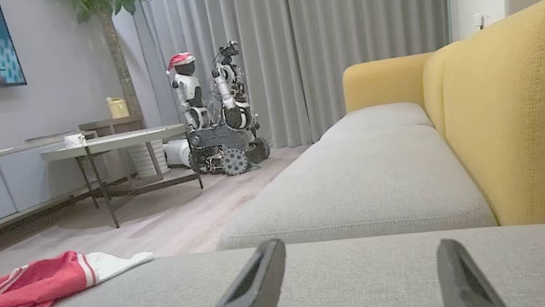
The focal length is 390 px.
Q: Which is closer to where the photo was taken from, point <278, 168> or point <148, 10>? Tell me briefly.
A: I'd say point <278, 168>.
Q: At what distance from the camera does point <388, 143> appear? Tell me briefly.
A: It's about 1.25 m away.
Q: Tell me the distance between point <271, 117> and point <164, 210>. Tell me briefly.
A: Roughly 1.90 m in a straight line.
